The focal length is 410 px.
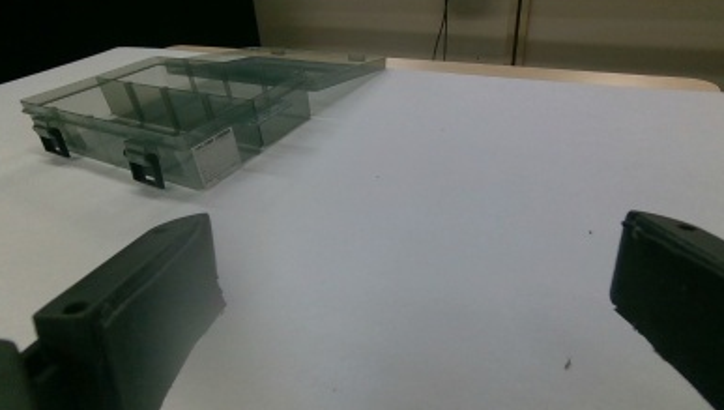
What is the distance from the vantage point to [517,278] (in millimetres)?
182

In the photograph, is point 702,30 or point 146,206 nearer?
point 146,206

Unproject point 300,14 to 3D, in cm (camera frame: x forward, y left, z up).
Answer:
(174.9, 26.5, 82.5)

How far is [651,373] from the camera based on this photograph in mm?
141

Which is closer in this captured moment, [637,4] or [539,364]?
[539,364]

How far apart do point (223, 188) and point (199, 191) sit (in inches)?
0.62

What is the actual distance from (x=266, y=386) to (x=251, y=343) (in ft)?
0.071

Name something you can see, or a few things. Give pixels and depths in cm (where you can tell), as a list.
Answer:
- smoky clear compartment box (167, 111)
- white worktop (466, 191): 24.0 cm

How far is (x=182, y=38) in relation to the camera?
52.16 inches

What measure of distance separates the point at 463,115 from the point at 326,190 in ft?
0.464

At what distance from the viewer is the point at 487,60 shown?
1.482 metres

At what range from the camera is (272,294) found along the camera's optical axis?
0.626 ft

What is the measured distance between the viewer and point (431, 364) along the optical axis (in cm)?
15.4

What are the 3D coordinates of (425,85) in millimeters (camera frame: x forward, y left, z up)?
(389, -62, 116)

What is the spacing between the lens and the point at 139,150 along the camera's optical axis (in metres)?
0.264

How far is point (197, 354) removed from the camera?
6.64 inches

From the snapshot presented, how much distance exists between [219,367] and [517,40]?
1.509 m
